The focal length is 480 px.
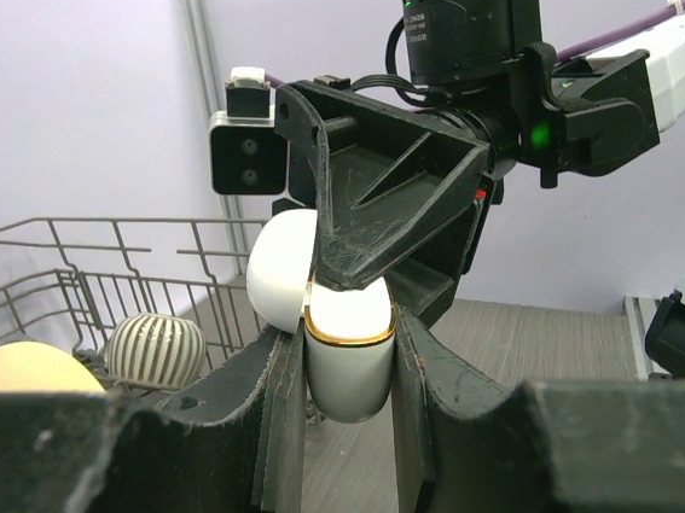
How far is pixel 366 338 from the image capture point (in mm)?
107

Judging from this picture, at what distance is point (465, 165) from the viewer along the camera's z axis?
0.526 ft

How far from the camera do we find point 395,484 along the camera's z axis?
17.66 inches

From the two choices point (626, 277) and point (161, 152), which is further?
point (161, 152)

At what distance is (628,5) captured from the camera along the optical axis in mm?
595

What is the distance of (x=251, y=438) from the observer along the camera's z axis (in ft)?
0.199

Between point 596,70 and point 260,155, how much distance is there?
8.04 inches

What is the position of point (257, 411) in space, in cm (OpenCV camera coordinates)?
(-1.2, 2.2, 6.9)

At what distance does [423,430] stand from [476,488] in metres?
0.018

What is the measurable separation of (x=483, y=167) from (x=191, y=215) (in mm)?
797

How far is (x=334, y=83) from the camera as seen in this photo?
0.718 feet

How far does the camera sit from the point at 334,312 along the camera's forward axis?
0.365 ft

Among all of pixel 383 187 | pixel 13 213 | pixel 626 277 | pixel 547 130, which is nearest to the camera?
pixel 383 187

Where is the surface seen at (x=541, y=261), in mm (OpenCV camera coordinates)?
(321, 8, 749)

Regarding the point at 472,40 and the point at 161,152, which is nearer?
the point at 472,40

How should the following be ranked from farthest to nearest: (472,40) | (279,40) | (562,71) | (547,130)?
(279,40) → (562,71) → (547,130) → (472,40)

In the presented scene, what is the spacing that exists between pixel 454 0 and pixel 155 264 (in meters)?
0.719

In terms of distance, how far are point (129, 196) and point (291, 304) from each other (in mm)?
749

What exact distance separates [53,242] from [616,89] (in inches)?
27.39

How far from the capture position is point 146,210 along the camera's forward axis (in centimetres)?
80.6

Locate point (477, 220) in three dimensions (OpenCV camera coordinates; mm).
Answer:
(56, -15, 194)

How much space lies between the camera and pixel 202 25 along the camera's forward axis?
2.785 feet

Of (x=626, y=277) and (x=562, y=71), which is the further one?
(x=626, y=277)
